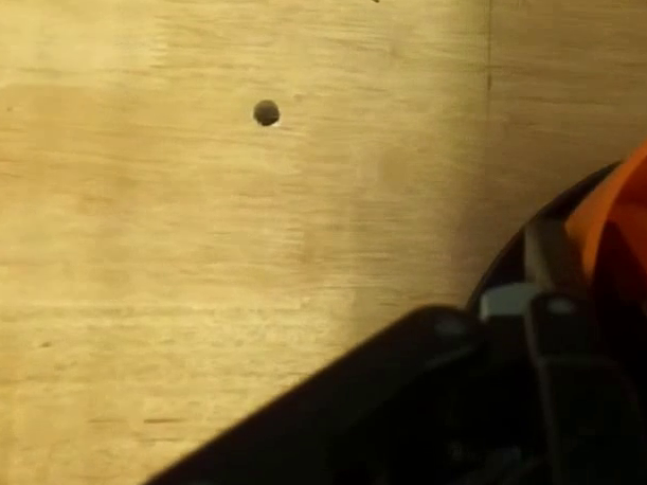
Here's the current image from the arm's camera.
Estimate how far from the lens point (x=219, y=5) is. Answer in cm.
28.9

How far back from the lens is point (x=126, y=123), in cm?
28.9

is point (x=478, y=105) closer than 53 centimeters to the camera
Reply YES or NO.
YES.

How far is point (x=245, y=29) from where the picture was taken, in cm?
28.7

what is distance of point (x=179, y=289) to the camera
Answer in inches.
11.0

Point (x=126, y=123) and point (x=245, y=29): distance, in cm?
5.4

